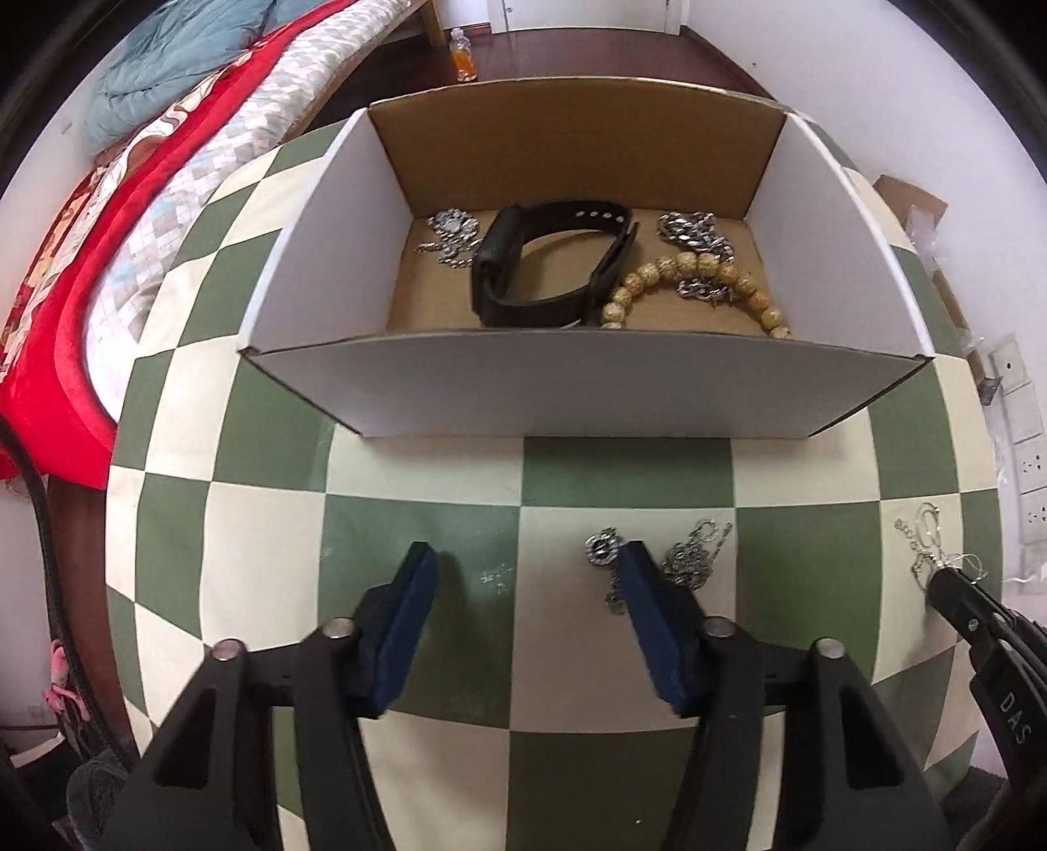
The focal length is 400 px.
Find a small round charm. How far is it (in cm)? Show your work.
Pixel: (601, 548)
Opposite edges: (587, 559), (620, 536)
Size in the image = √((620 - 587)² + (559 - 536)²) = 40 px
Actual size ≈ 1.3 cm
Depth = focal length · actual size / size in the image = 400 · 1.3 / 40 = 13.0 cm
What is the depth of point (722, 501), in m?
0.123
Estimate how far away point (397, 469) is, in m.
0.136
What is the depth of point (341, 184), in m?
0.104
